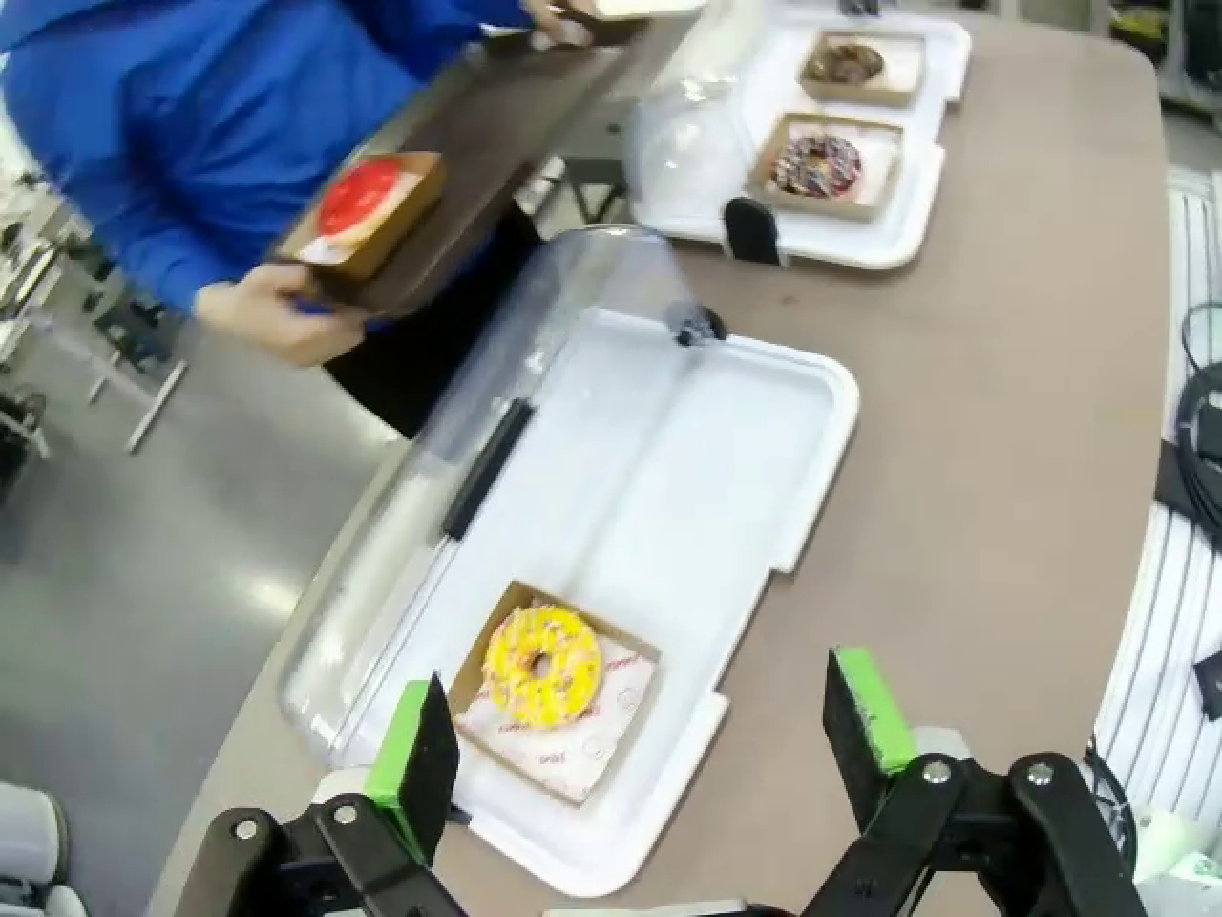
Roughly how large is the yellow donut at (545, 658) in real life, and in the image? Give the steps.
Real span: about 9.3 cm
Edge pixels: (542, 606), (542, 728)
Span in the image = 728 - 606 = 122 px
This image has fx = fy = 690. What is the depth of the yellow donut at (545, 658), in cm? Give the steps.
Distance = focal length * real span / span in the image = 690 * 9.3 / 122 = 52.6 cm
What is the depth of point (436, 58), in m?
0.70
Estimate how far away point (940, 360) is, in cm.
52.9
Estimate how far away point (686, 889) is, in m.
0.42
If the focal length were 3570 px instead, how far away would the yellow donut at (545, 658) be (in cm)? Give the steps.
Distance = focal length * real span / span in the image = 3570 * 9.3 / 122 = 272.1 cm
